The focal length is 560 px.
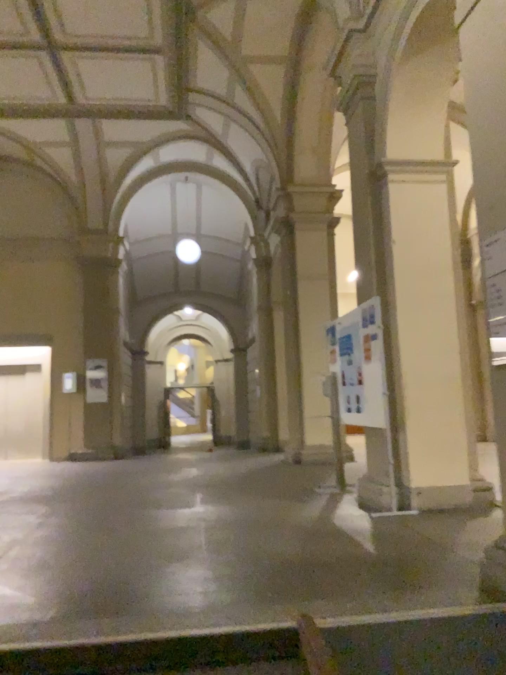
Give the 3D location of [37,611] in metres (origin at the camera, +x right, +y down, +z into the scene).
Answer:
(-1.09, 1.43, 2.86)

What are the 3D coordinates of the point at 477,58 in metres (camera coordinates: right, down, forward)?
(1.18, -1.43, 2.96)

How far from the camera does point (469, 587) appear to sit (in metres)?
2.89

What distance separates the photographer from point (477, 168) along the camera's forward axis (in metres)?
3.08

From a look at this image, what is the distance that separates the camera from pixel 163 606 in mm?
2826

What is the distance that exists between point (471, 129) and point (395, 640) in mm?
2550

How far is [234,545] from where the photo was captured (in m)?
3.92

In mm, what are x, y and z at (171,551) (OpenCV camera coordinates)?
(-550, 1508, 3846)

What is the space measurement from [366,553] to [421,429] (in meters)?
1.63

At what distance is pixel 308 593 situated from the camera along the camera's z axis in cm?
290

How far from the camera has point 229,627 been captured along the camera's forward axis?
255 centimetres

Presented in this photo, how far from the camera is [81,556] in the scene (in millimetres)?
3793

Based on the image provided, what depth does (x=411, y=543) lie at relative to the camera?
12.5 feet

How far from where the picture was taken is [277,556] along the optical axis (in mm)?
3619
